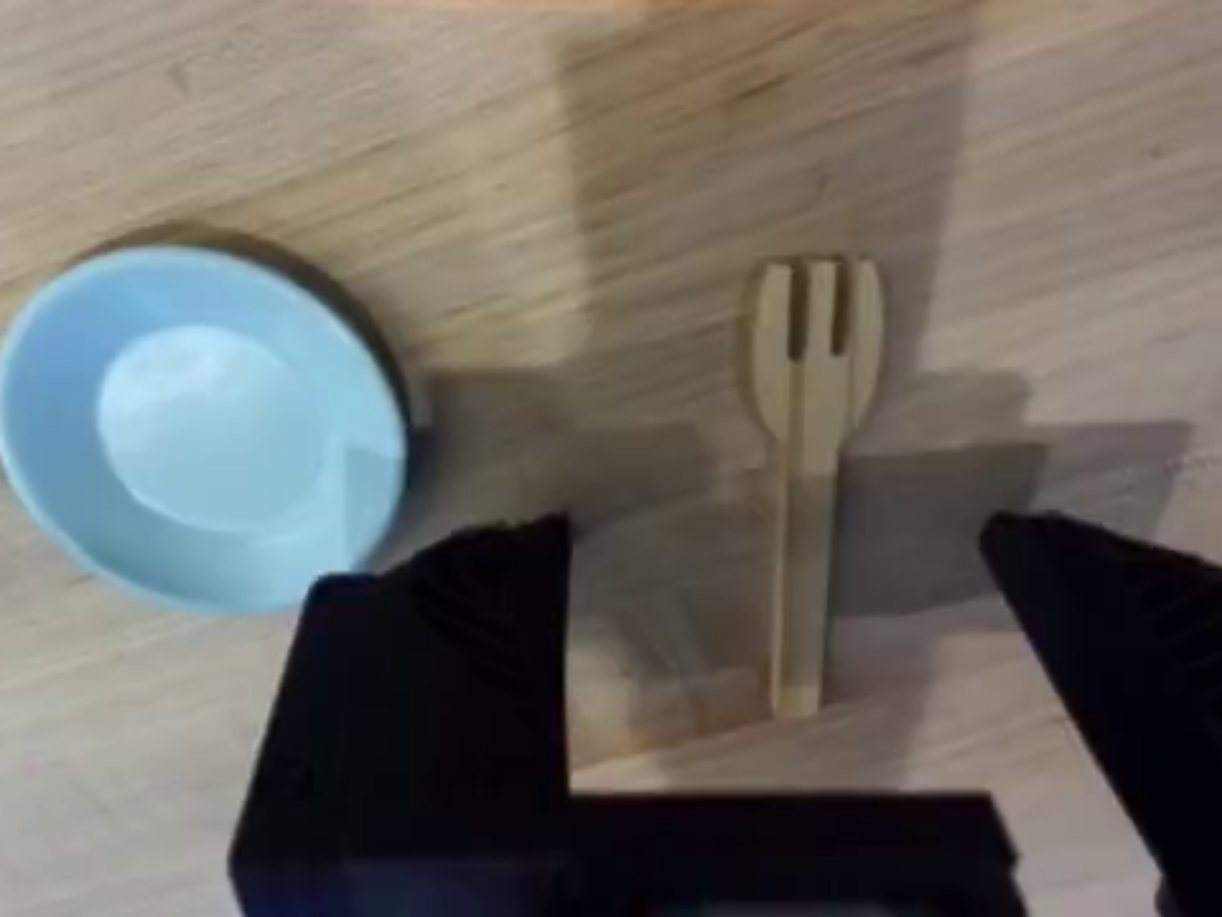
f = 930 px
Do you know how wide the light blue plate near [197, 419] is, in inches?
~3.1 inches
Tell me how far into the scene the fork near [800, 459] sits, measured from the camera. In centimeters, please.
~19.8 centimeters
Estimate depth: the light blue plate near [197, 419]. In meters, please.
~0.185 meters
